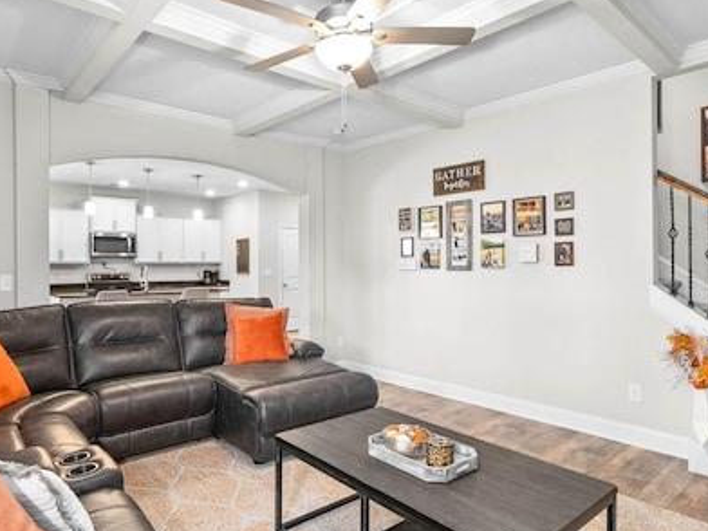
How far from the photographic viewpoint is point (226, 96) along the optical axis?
161 inches

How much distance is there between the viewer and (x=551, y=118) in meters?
4.02

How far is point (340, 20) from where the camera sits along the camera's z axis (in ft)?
7.47

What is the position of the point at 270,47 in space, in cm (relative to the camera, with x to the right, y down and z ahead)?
(-53, -136, 309)

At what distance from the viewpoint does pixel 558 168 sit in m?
4.00

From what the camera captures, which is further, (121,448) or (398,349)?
(398,349)

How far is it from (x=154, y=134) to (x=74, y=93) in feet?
2.57

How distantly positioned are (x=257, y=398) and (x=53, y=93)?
285 cm

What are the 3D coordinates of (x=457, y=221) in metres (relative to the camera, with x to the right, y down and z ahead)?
(0.94, -0.41, 4.65)

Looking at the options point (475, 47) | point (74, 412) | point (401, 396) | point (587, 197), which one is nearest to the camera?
point (74, 412)

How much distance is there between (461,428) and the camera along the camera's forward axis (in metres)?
3.89

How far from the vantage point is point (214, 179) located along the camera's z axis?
25.3ft

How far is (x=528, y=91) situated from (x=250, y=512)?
3609mm

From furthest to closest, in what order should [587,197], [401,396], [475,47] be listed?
[401,396] > [587,197] > [475,47]

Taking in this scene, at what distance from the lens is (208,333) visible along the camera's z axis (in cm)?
386

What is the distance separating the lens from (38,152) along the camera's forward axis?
144 inches

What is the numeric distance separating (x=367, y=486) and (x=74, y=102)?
363 cm

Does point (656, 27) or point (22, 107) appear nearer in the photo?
point (656, 27)

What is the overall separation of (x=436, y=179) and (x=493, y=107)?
83cm

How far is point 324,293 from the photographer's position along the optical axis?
18.2 feet

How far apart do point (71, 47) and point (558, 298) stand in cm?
391

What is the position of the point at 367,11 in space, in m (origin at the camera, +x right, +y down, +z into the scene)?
(0.05, -1.12, 2.21)

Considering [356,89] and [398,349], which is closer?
[356,89]
